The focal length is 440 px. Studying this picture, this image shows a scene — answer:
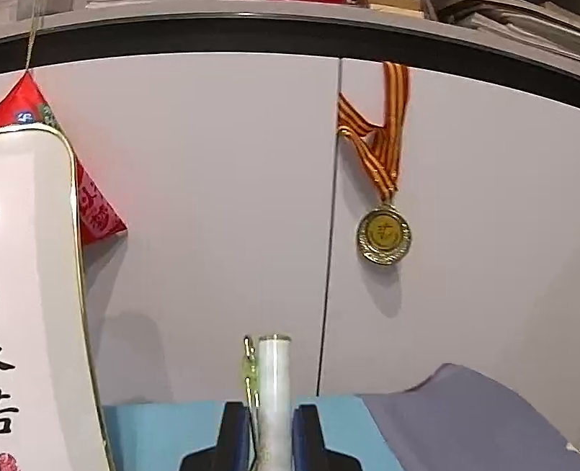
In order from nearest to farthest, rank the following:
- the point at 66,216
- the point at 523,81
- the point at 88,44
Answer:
the point at 66,216 → the point at 88,44 → the point at 523,81

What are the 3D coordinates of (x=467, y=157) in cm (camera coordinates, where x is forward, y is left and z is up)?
(49.5, -21.2, 9.9)

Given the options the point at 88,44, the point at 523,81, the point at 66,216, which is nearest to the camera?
the point at 66,216

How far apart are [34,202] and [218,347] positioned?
0.353 m

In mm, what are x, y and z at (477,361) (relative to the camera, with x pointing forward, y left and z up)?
(557, -263, -167)

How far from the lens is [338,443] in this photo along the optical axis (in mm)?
297

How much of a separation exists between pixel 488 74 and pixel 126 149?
0.443 m

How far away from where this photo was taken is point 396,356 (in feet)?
1.785

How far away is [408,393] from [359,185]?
0.234 m

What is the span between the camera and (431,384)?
0.403 metres

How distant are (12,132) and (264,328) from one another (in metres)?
0.377

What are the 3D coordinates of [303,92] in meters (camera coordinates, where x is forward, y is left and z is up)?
(0.464, -0.015, 0.157)

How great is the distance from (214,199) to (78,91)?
0.199m

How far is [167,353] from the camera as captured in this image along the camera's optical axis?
0.514 metres

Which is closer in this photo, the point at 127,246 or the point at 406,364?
the point at 127,246

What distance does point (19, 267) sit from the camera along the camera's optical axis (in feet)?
0.644

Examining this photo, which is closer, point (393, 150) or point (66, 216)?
point (66, 216)

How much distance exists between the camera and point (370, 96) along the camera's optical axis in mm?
471

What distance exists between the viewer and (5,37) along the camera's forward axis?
0.424 meters

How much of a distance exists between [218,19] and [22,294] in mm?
385

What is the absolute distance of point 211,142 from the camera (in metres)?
0.465

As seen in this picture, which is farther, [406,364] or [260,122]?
[406,364]

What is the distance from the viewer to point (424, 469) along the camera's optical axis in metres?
0.269
